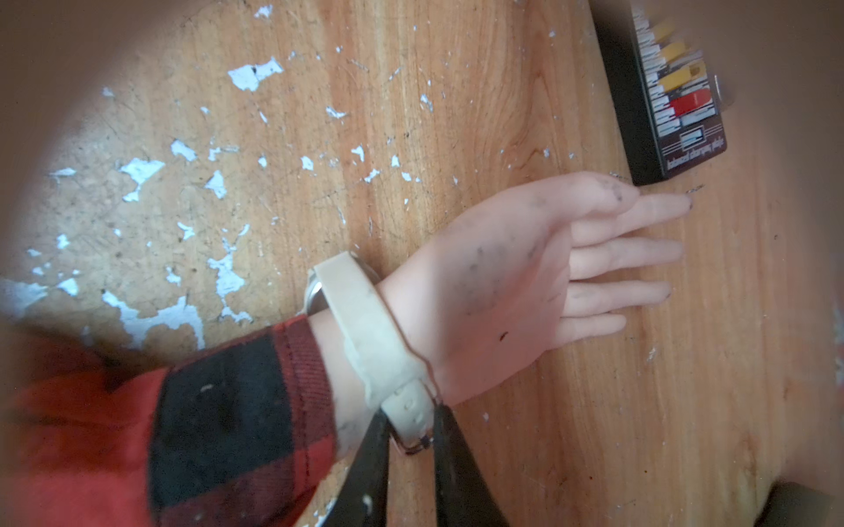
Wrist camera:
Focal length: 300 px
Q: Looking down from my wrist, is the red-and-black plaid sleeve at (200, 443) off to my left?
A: yes
